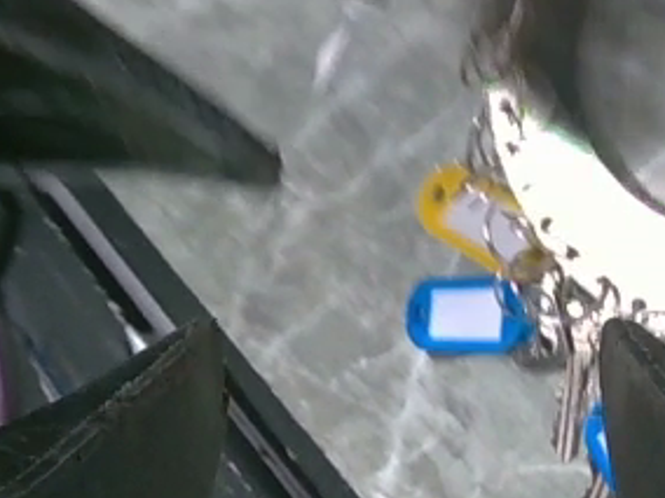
[request] distance camera the blue tag at [462, 312]
[m] Roughly is fine.
[reply] About 0.27 m
[request] Ignore everything else; how wide is the blue tag at [462, 312]? [m] Roughly is fine.
[reply] About 0.02 m
